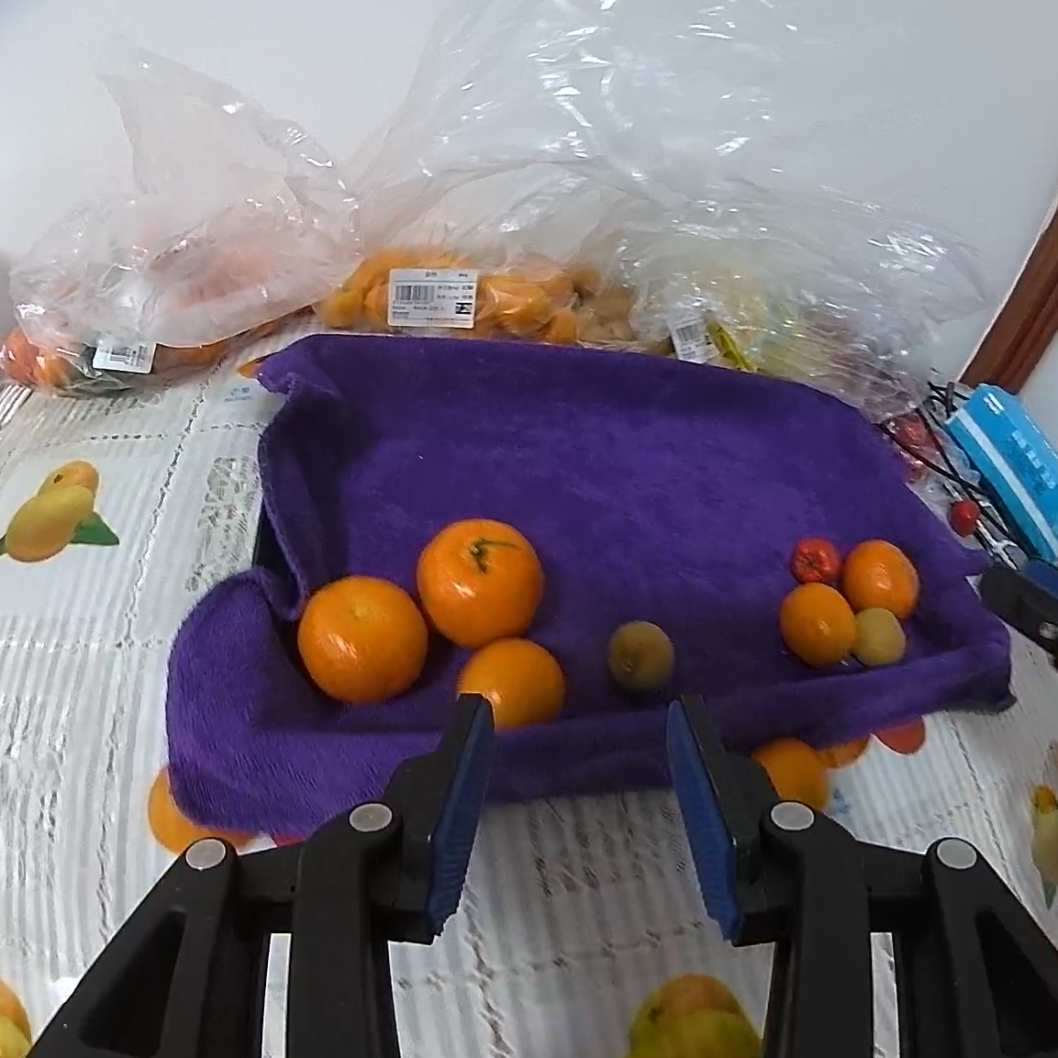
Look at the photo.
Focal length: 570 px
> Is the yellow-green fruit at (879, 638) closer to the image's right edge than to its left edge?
yes
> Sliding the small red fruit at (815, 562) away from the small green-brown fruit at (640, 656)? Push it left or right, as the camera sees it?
right
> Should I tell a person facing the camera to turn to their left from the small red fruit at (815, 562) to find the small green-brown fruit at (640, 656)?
no
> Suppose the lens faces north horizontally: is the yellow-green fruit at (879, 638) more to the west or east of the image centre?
east
